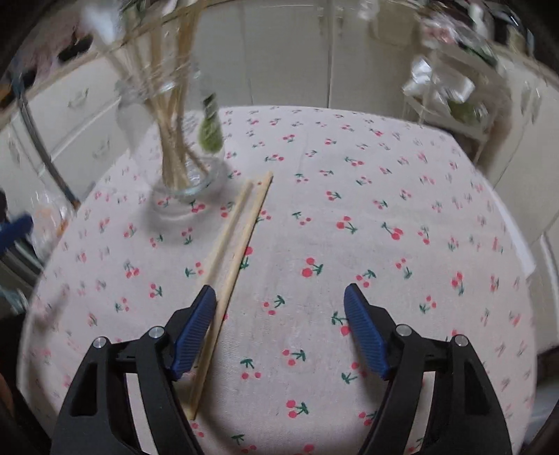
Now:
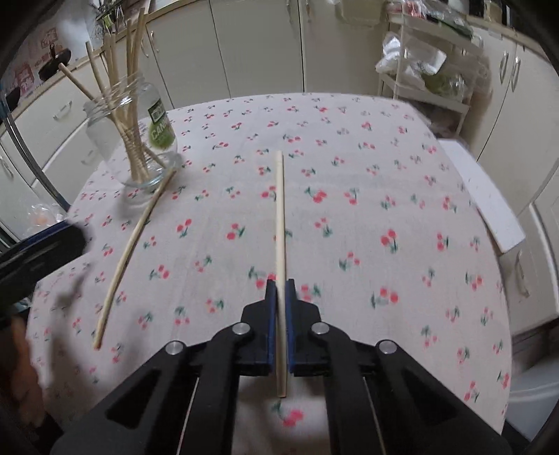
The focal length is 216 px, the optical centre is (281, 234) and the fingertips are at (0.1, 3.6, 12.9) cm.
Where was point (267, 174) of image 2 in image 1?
[337, 200]
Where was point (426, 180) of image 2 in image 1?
[478, 221]
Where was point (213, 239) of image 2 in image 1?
[284, 274]
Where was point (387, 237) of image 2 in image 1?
[456, 279]
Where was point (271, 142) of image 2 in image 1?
[333, 163]
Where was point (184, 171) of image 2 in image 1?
[233, 183]
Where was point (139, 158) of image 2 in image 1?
[178, 159]
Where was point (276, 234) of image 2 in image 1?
[359, 273]
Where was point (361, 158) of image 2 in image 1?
[424, 193]
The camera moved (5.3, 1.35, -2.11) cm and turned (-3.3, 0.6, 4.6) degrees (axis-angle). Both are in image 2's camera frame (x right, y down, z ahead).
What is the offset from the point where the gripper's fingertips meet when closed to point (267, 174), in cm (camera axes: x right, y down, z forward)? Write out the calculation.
In image 1: (337, 200)
Lens distortion: small
Without the rotation = (337, 200) rotated by (3.3, -0.6, -4.6) degrees = (332, 183)
Disparity in x = 332 - 267 = 65 px
Pixels from centre = 332 - 281 = 51 px
Depth = (focal length * move right - pixels from centre * move ahead) / disparity = (216 * 5.3 - 51 * (-2.11)) / 65 = (1144.8 - (-107.61)) / 65 = 1252.41 / 65 = 19.3 cm
Right of the camera: about -1.3 cm
Down from the camera: about -5.5 cm
Offset = (right, down, depth) - fingertips = (-1.3, -5.5, 19.3) - (0.1, 3.6, 12.9) = (-1.4, -9.1, 6.4) cm
Between the fingers? no
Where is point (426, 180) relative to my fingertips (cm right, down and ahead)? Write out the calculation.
In image 1: (478, 221)
Lens distortion: too large to triangulate
Estimated depth: about 16.4 cm
Right of the camera: about 13.7 cm
Down from the camera: about -5.1 cm
Offset = (right, down, depth) - fingertips = (13.7, -5.1, 16.4) - (0.1, 3.6, 12.9) = (13.6, -8.7, 3.5) cm
Between the fingers? no
